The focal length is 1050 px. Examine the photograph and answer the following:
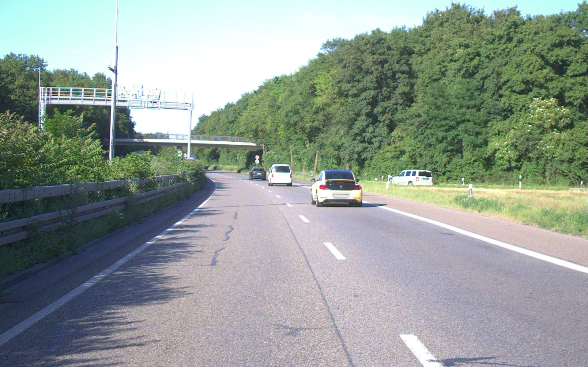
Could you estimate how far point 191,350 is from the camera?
892 cm

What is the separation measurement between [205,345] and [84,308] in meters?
2.71

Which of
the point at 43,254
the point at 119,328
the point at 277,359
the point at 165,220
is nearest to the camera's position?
the point at 277,359

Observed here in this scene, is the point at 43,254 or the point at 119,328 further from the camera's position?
the point at 43,254

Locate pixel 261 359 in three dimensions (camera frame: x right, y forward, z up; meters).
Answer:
(-0.25, 8.49, -1.45)

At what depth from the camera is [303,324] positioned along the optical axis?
1041 cm

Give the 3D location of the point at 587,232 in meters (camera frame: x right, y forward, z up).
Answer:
(6.93, 24.59, -1.23)

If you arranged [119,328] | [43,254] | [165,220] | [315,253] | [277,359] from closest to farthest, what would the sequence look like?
[277,359] → [119,328] → [43,254] → [315,253] → [165,220]

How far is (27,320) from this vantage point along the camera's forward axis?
10.4 metres

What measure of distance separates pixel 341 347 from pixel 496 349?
1365 mm

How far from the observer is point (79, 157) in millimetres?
23001

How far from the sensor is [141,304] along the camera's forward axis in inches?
463

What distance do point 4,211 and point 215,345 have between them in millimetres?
7533

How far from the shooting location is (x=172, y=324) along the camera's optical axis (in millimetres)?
10206

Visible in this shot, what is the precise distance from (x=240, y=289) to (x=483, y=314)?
3.29 m

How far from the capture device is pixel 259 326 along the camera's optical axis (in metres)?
10.2

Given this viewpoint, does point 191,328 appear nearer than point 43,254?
Yes

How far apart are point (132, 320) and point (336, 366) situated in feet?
9.93

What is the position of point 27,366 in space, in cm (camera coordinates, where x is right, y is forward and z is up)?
(-207, 819, -145)

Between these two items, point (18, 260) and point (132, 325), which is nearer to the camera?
point (132, 325)

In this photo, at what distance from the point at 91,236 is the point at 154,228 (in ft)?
20.3

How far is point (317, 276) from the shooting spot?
14.9 meters

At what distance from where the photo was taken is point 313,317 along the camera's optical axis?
10774 mm
